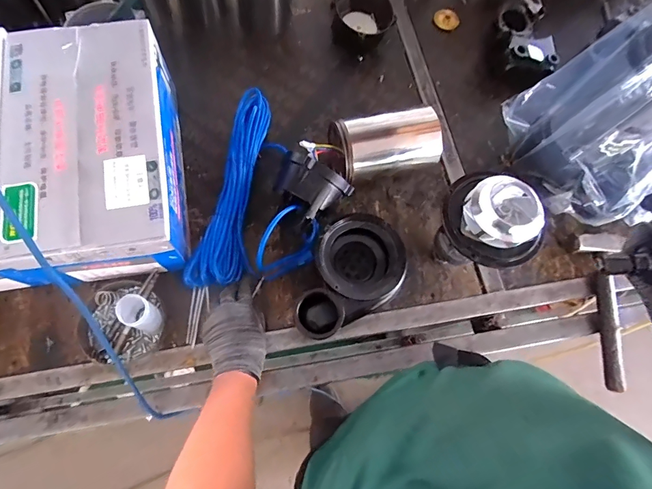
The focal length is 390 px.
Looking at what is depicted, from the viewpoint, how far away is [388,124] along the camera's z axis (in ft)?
2.244

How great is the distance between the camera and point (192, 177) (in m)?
0.740

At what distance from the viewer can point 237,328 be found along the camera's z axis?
0.568m

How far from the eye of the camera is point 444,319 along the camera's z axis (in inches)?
27.37

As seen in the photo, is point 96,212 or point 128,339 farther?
point 128,339

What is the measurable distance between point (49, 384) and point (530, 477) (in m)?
0.679

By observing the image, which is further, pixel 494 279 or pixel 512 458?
pixel 494 279

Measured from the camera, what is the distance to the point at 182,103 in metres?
0.780

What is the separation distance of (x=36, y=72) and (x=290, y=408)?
4.326ft

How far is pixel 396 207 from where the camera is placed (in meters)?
0.769

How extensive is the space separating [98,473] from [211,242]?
1.171m

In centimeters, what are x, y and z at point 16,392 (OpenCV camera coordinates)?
(-50.5, 24.1, 58.4)

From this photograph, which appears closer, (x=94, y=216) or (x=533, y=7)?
(x=94, y=216)

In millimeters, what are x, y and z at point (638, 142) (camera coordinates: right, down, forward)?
(499, -165, 674)

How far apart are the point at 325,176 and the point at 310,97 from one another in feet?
0.891

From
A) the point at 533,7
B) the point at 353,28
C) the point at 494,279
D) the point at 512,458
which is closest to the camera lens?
the point at 512,458

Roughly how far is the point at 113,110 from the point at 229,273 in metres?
0.314

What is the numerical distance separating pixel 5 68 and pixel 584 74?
3.095ft

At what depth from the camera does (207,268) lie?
24.97 inches

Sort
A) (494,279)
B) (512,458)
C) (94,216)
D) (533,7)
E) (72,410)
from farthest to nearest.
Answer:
(533,7) > (494,279) > (72,410) > (94,216) > (512,458)

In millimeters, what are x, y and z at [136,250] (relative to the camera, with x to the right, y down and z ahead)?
(-273, 8, 530)

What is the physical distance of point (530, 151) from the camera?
2.505ft

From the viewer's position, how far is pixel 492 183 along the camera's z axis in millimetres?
550
